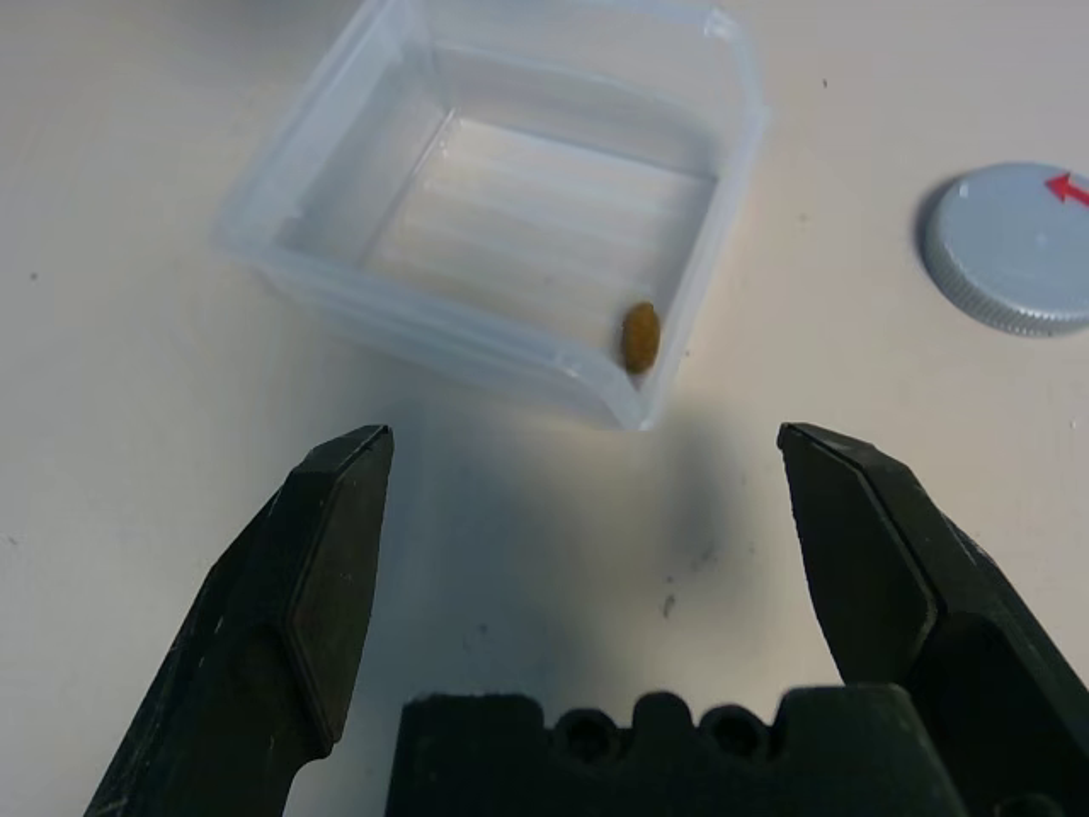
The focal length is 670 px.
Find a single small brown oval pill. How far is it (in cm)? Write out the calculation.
Location: (642, 339)
Edges: (635, 378), (642, 302)
Size in pixels = √((642 − 635)² + (378 − 302)²) = 76 px
Actual size ≈ 1.7 cm
Distance from the camera = focal length × actual size ÷ size in pixels = 670 × 1.7 ÷ 76 = 15.0 cm
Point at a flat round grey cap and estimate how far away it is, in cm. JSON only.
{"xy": [1018, 252], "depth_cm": 14.2}
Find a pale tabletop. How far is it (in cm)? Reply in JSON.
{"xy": [562, 543], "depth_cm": 13.3}
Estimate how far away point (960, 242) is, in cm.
14.3
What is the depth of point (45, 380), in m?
0.167
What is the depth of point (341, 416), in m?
0.152
